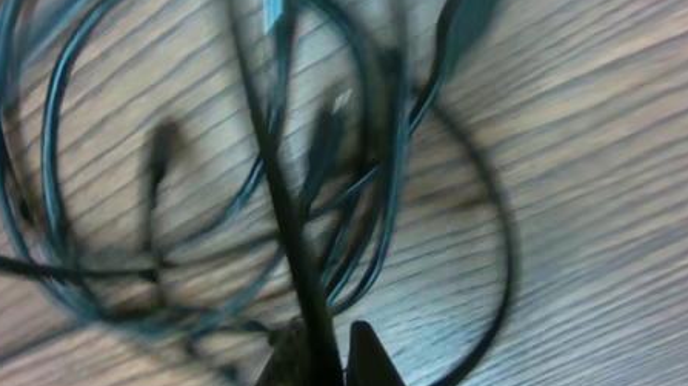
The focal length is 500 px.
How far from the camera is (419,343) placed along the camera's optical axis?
0.692 feet

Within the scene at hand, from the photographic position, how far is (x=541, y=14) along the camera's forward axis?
173 mm

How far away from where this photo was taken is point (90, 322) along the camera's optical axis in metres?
0.221

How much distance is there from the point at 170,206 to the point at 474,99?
0.127 meters

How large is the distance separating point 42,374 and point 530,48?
0.250 metres

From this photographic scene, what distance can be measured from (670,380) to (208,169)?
0.674ft

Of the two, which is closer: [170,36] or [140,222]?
[170,36]

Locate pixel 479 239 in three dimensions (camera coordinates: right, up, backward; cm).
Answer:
(5.3, -1.8, -19.7)

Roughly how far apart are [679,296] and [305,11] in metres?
0.181

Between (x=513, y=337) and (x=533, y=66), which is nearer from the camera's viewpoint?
(x=533, y=66)

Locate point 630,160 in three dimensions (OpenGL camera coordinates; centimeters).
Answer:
(10.7, 1.2, -18.4)

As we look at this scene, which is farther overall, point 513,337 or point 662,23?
point 513,337

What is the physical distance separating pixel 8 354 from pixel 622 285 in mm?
266

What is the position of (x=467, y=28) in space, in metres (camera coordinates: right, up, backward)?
(0.044, 0.059, -0.176)

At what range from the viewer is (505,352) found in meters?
0.209

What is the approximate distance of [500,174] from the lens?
0.621 feet

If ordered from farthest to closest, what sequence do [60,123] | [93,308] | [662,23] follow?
[93,308], [60,123], [662,23]

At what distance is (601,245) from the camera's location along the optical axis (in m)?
0.194

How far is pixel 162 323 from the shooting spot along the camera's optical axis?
0.715 ft

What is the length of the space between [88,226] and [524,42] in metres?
0.187

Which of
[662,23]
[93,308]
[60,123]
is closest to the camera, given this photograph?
[662,23]

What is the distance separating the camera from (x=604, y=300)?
0.656ft

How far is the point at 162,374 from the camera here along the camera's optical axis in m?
0.225
